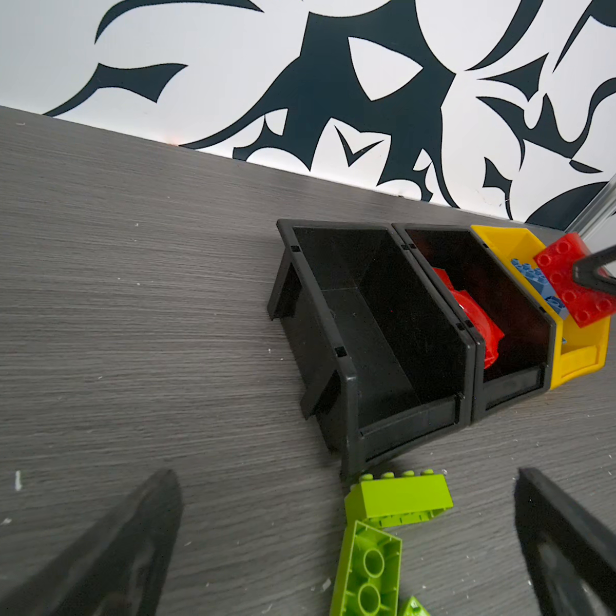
Question: Would taping a card over the left half of the image leave the yellow bin seen at <578, 358> mostly uncovered?
Answer: Yes

Question: Which side edge of the image, right or left, would the yellow bin seen at <578, 358> reach first if pushed sideways along the shortest route out?
Answer: Right

